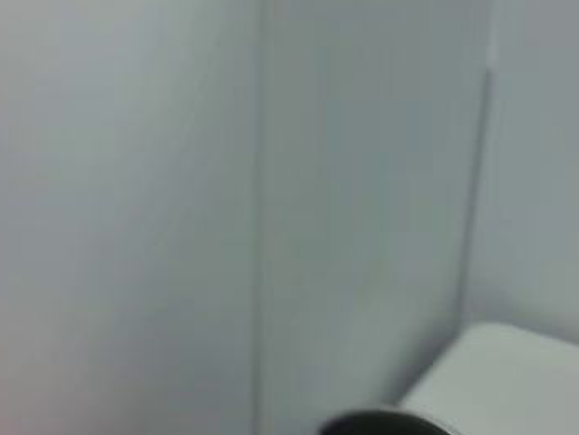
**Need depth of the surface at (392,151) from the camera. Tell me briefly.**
The surface at (392,151) sits about 26.2 inches away.

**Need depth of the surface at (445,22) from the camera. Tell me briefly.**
The surface at (445,22) sits about 27.3 inches away.

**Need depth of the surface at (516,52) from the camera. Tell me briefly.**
The surface at (516,52) sits about 31.2 inches away.

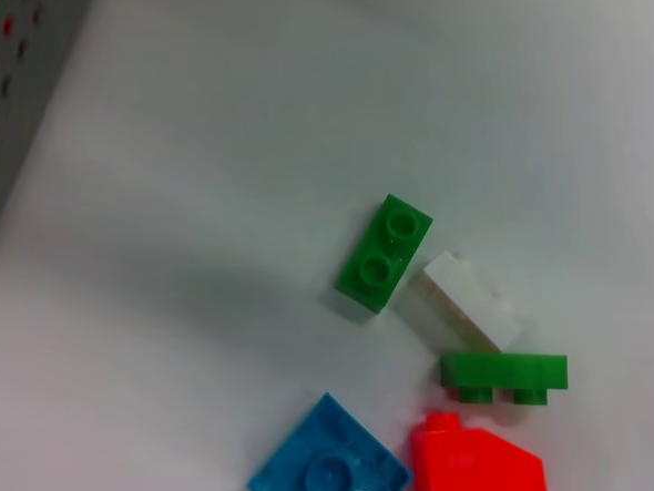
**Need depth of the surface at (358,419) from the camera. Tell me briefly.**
The surface at (358,419) sits about 7.5 inches away.

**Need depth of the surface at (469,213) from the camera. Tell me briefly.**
The surface at (469,213) sits about 8.1 inches away.

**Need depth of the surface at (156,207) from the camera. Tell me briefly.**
The surface at (156,207) sits about 7.7 inches away.

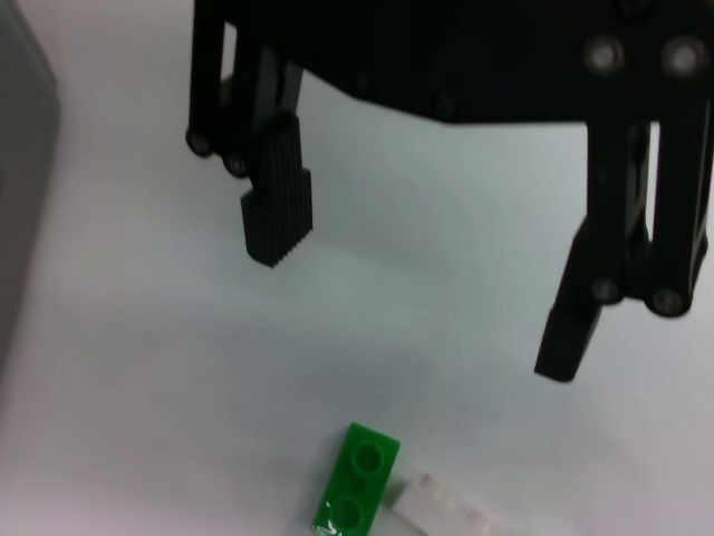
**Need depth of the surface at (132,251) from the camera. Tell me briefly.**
The surface at (132,251) sits about 8.3 inches away.

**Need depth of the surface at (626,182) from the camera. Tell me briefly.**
The surface at (626,182) sits about 4.3 inches away.

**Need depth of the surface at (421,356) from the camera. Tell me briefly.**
The surface at (421,356) sits about 8.1 inches away.

